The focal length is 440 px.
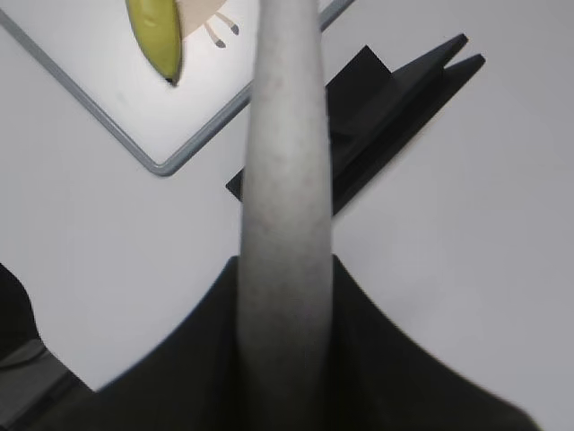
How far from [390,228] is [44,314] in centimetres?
28.0

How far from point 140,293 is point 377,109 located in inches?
8.95

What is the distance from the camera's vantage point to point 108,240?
340 mm

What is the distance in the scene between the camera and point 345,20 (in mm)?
345

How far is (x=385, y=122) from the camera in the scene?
234mm

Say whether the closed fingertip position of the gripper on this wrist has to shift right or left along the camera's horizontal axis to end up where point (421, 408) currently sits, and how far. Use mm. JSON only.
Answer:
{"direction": "right", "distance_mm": 19}

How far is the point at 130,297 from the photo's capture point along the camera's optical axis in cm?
34.6

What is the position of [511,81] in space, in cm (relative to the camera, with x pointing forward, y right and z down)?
(36.4, 18.3, -9.6)

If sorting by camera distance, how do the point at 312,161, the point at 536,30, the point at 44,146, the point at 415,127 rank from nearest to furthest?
1. the point at 312,161
2. the point at 415,127
3. the point at 44,146
4. the point at 536,30

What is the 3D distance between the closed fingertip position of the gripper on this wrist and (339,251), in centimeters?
24.6

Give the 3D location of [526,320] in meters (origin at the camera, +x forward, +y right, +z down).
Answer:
(0.387, 0.208, 0.106)

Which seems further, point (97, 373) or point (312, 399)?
point (97, 373)

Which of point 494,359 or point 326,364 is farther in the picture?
point 494,359

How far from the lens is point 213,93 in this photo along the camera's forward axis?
1.095 feet

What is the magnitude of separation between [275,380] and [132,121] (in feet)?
0.944

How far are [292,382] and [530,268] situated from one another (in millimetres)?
367

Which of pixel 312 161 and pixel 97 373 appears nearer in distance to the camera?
pixel 312 161

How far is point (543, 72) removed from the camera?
36.7 cm

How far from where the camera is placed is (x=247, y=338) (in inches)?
3.31

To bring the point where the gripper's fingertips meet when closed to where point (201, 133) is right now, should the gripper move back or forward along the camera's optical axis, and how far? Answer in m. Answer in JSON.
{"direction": "forward", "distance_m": 0.215}

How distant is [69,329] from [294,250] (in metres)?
0.326

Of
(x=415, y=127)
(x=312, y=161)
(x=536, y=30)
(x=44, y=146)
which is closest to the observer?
(x=312, y=161)

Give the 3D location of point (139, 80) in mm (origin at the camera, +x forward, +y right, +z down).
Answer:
(327, -110, -87)

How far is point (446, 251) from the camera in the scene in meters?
0.373

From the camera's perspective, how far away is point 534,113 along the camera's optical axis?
0.369m

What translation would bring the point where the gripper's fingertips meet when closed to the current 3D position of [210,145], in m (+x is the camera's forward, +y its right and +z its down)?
(0.222, -0.060, -0.067)

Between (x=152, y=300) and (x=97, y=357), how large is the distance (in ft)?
0.201
